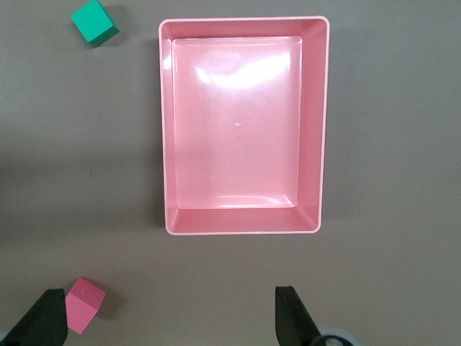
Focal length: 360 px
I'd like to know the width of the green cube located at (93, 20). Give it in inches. The breadth of the green cube located at (93, 20) is about 2.0 inches.
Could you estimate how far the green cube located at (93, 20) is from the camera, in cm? The distance from the camera to the green cube located at (93, 20) is 54.9 centimetres.
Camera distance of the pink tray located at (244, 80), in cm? From the viewpoint of this photo, the pink tray located at (244, 80) is 61.1 centimetres away.
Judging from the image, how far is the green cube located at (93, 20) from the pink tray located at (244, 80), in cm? The segment joining the green cube located at (93, 20) and the pink tray located at (244, 80) has a length of 26.2 centimetres.
